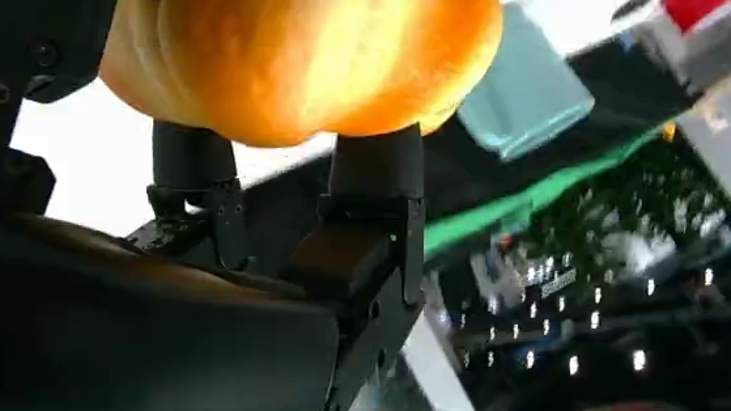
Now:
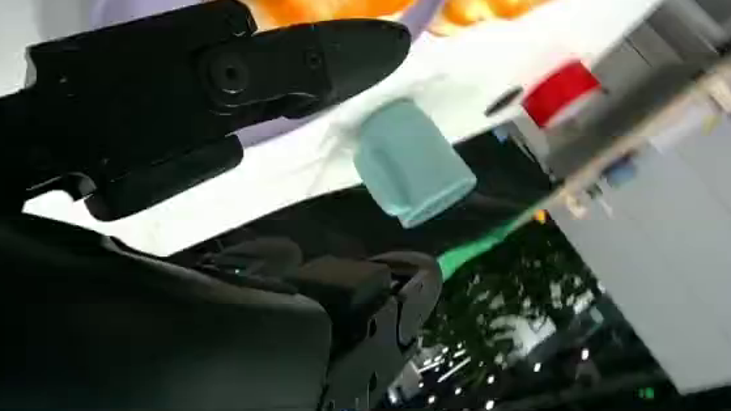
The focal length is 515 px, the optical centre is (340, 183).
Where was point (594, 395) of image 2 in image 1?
[715, 319]
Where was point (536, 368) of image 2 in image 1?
[650, 286]
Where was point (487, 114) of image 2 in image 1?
[614, 19]
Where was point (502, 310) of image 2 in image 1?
[616, 227]
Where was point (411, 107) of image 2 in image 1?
[518, 17]
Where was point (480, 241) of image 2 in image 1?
[592, 163]
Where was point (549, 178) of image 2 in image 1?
[686, 91]
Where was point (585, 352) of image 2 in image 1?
[709, 274]
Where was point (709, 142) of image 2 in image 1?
out of view
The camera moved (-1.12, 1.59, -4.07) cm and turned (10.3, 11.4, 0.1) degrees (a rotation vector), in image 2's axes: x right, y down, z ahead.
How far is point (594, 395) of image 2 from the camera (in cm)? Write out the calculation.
In image 1: (715, 319)
Lens distortion: small
Without the rotation = (715, 319) rotated by (-10.3, -11.4, -0.1) degrees = (594, 401)
Parallax in y = 401 - 395 = 6 px, too small to triangulate
Depth ≈ 419.7 cm
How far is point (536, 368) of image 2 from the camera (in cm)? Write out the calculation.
In image 1: (650, 286)
Lens distortion: small
Without the rotation = (650, 286) rotated by (-10.3, -11.4, -0.1) degrees = (536, 372)
Parallax in y = 372 - 368 = 4 px, too small to triangulate
Depth ≈ 448.1 cm
